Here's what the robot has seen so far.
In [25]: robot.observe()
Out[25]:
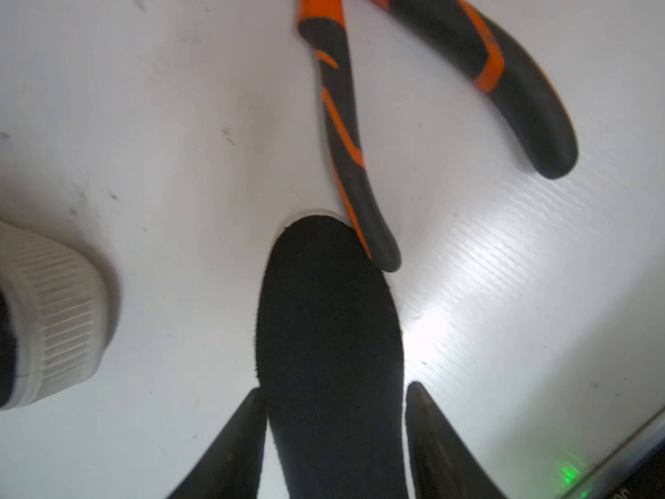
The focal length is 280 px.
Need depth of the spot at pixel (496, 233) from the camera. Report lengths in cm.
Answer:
About 13.6 cm from the camera.
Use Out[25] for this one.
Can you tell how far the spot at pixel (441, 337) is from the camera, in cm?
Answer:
The spot at pixel (441, 337) sits about 14.8 cm away.
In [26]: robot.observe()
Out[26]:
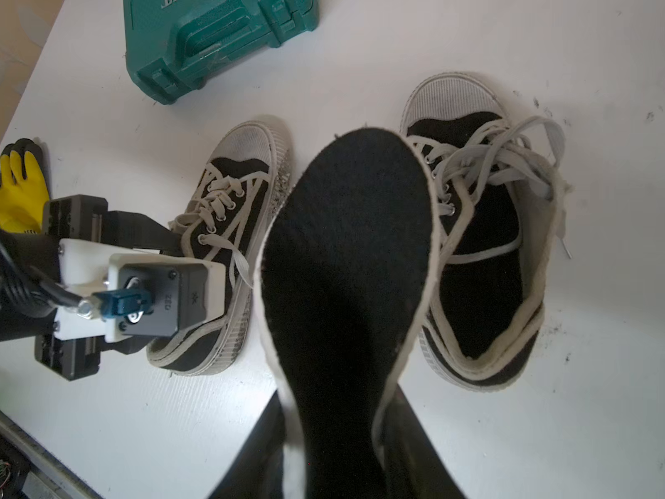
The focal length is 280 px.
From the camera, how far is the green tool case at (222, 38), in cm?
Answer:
The green tool case at (222, 38) sits about 34.0 cm away.
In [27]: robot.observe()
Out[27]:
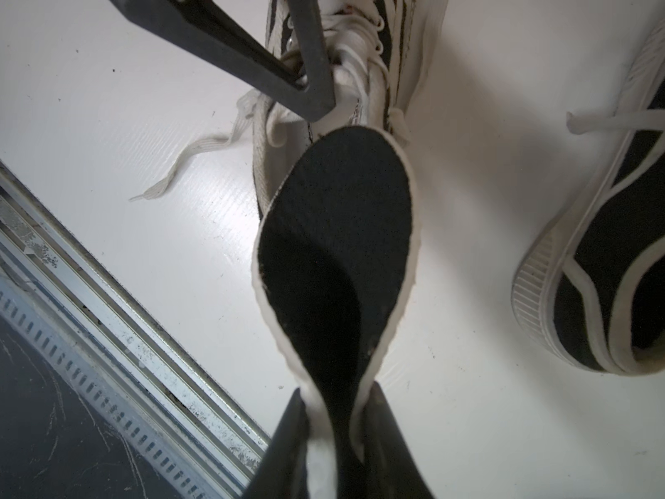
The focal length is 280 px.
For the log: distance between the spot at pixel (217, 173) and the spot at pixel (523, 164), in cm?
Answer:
Around 23.5 cm, point to point.
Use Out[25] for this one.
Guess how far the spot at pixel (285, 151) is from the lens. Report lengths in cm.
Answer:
I'd estimate 14.0 cm.
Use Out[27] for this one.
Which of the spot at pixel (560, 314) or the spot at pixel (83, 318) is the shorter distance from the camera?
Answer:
That would be the spot at pixel (560, 314).
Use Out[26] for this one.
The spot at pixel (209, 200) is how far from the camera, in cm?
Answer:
The camera is 27.3 cm from the spot at pixel (209, 200).
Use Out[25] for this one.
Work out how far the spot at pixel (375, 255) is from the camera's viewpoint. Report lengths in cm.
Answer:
Close to 12.9 cm.
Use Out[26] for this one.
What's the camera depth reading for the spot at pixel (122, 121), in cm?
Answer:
It's 39.7 cm away.
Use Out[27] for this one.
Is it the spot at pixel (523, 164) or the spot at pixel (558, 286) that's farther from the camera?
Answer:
The spot at pixel (523, 164) is more distant.
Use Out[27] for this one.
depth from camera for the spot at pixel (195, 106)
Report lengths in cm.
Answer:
Roughly 22.4 cm from the viewpoint.
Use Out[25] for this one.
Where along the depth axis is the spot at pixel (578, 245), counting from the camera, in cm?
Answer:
Its depth is about 13.3 cm.
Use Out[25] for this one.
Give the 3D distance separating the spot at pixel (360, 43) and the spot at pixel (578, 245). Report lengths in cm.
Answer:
Close to 13.3 cm.
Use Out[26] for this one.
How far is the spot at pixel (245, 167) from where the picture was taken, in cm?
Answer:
It's 29.1 cm away.
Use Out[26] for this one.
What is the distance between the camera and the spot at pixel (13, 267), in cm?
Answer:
About 15.1 cm.
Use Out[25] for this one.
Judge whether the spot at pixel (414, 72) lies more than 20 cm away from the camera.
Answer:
no
